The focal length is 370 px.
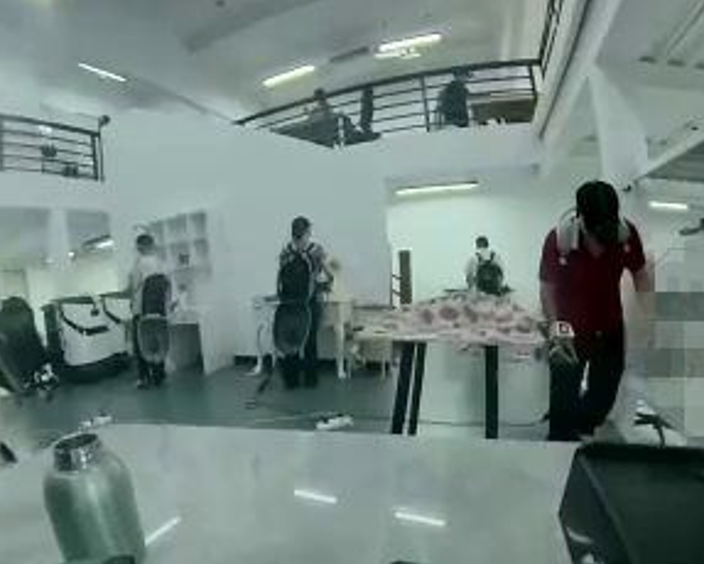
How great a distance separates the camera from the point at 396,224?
6.685 metres

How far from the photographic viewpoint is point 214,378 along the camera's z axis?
3.758 meters

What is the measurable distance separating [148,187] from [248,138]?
1.606 m

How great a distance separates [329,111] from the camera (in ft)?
20.022

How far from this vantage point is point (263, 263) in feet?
14.109

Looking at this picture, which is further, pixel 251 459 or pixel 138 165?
pixel 138 165

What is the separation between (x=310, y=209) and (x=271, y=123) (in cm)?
292.3

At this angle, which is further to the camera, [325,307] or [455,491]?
[325,307]

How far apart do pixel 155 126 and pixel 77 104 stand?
2.235 metres

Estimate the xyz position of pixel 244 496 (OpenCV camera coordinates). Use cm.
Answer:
(-11.2, 23.5, 35.0)

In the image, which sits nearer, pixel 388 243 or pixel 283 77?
pixel 388 243

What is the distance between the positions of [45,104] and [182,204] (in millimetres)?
3233

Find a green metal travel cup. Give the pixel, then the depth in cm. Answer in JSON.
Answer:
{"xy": [89, 496], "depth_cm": 19.8}

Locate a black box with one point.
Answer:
(697, 560)

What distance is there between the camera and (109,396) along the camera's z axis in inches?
126.17

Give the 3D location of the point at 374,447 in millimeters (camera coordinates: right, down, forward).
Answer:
(38, 226, 489)

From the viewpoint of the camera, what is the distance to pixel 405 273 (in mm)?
5547

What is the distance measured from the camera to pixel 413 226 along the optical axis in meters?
6.609

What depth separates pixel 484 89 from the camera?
556.8cm
